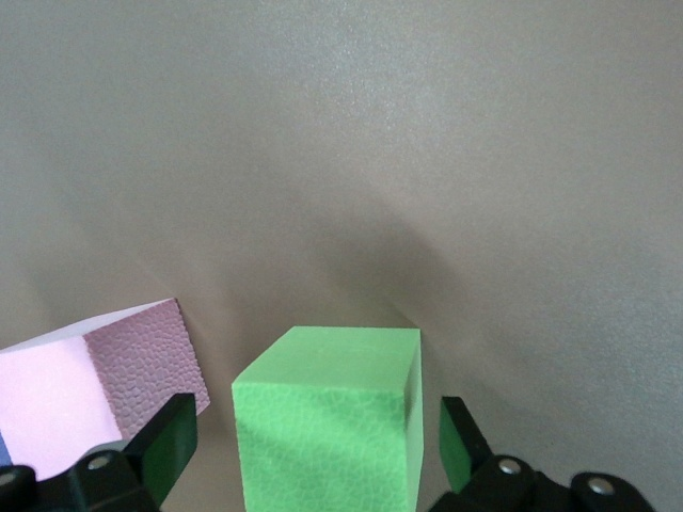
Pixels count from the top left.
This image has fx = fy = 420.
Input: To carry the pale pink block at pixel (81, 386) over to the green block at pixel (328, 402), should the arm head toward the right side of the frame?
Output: yes
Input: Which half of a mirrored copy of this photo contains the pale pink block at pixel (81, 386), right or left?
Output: right
